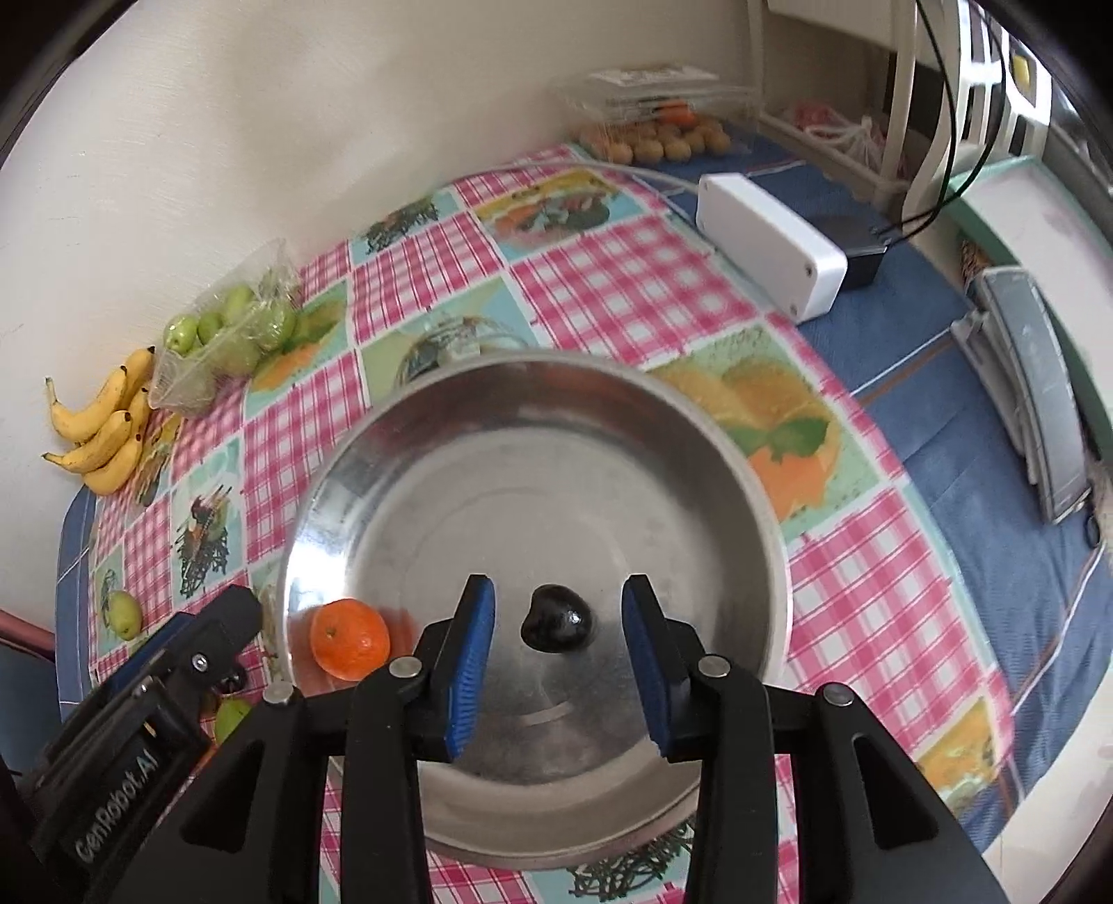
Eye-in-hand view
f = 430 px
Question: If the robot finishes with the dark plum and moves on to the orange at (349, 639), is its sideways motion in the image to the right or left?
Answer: Left

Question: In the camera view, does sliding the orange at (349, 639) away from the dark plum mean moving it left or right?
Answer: Left

